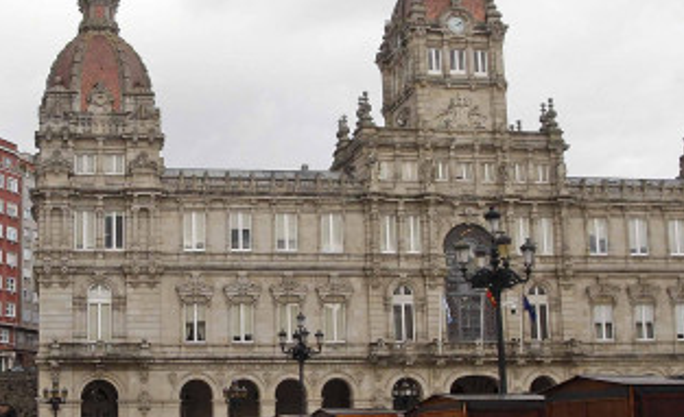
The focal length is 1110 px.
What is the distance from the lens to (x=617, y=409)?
17.0m

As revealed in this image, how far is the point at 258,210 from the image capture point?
57.8m

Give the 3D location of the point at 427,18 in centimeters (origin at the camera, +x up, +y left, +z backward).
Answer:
(1026, -447, -6189)

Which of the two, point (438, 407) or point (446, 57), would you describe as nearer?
point (438, 407)

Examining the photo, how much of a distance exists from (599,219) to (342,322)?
1582cm

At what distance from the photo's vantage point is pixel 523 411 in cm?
2271

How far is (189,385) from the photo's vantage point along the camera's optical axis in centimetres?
5667

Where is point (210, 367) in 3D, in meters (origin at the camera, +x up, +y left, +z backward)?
(-8.00, 6.55, -55.20)

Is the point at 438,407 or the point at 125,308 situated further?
the point at 125,308

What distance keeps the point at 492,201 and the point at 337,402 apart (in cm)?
1337

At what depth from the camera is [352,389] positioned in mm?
56696

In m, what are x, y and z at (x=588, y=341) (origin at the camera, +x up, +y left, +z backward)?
(-7.10, -12.87, -61.25)

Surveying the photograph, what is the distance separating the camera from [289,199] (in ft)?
191

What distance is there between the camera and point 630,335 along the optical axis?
62142mm

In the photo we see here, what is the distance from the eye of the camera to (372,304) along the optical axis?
58182 millimetres

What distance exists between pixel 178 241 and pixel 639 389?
41.6 metres

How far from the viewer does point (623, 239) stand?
63.4 metres

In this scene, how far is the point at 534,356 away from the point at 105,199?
23338mm

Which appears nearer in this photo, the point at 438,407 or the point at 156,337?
the point at 438,407

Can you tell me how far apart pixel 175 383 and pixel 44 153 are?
43.8 ft

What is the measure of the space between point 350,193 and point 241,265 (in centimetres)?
713
